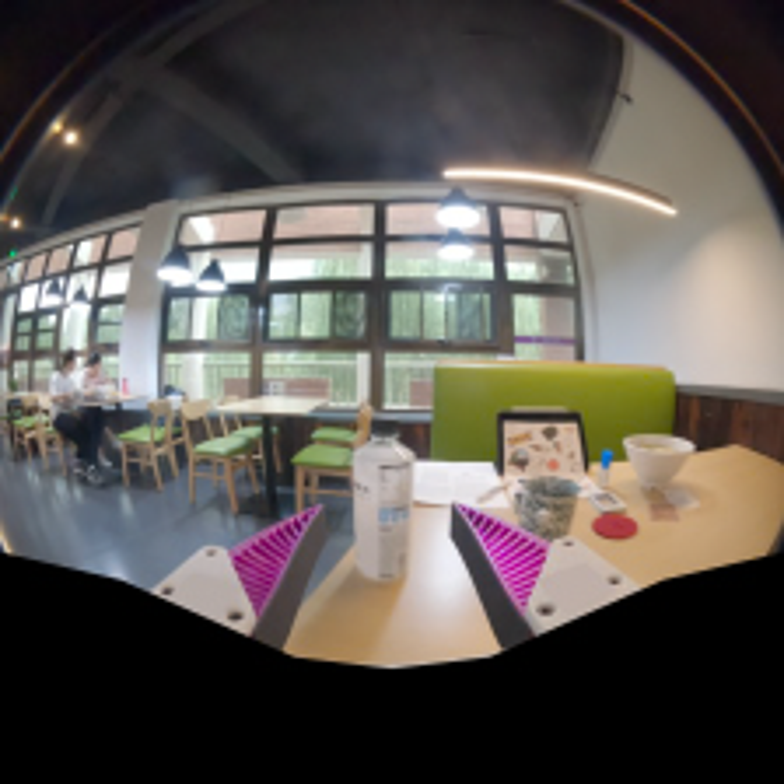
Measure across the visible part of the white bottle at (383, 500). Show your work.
Physical size ≈ 6.1 cm
Endpoints: (355, 500), (411, 500)
Size in the image = 411 - 355 = 56 px
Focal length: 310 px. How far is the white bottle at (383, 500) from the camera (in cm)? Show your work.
Depth = focal length · physical size / size in the image = 310 · 6.1 / 56 = 33.8 cm
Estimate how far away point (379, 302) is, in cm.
318.3
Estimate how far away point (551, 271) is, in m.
2.964
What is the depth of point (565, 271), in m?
2.940
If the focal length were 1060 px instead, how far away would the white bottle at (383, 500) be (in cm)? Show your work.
Depth = focal length · physical size / size in the image = 1060 · 6.1 / 56 = 115.5 cm
